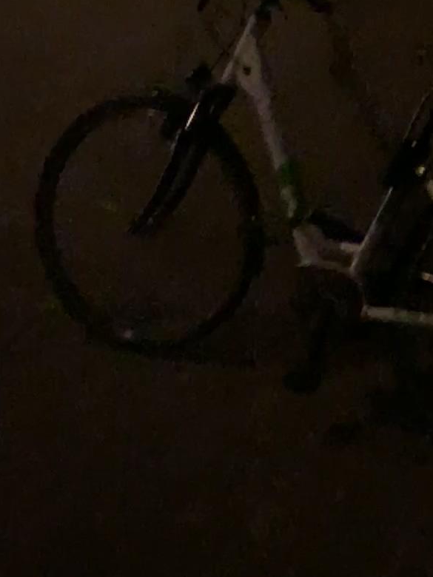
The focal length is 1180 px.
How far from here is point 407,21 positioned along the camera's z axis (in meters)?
3.06

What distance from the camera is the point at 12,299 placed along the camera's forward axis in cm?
364

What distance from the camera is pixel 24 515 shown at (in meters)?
2.54

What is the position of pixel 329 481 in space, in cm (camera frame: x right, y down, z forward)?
(25, 43, 263)

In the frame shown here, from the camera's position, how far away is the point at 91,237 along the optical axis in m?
4.01

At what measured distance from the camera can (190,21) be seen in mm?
3572

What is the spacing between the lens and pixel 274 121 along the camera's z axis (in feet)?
11.1

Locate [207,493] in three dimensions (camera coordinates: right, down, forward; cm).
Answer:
(-2, 45, 260)

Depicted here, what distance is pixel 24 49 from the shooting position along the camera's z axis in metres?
4.13

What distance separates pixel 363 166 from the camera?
3293mm

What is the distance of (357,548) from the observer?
2.39m
